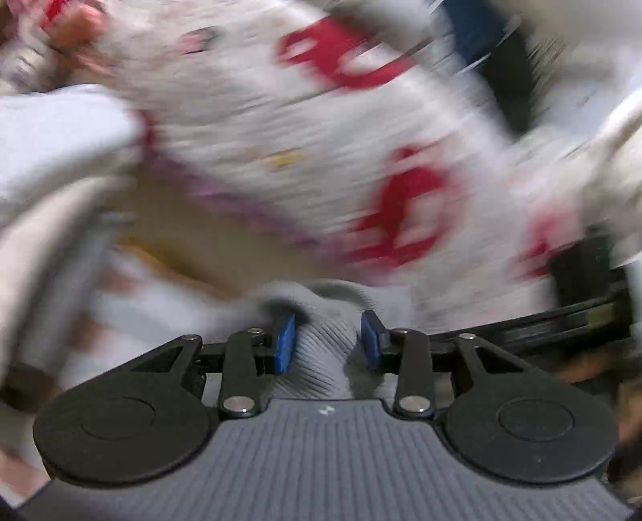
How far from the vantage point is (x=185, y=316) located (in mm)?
485

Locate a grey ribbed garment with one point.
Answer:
[321,353]

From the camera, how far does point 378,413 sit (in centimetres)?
6.0

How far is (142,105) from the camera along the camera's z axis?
0.44 meters

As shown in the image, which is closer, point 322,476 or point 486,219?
point 322,476

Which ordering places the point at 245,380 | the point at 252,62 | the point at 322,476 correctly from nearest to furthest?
1. the point at 322,476
2. the point at 245,380
3. the point at 252,62

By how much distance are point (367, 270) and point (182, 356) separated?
0.43 meters

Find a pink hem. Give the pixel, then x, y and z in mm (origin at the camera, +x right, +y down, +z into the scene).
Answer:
(230, 202), at (-164, -95, 500)

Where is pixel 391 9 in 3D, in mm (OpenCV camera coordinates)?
(132, -488, 427)

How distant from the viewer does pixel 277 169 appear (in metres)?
0.47

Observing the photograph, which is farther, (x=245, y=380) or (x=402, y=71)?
(x=402, y=71)

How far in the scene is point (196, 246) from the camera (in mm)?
551

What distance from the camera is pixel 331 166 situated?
462 mm

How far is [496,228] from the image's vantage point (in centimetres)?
46.6

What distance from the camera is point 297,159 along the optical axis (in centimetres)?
46.4

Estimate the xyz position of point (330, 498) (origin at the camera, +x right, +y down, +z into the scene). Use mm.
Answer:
(1, 39, 37)

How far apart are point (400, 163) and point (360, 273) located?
19.3 cm

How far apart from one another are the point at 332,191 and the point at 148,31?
20.06 inches

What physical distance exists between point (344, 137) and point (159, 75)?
37.8cm
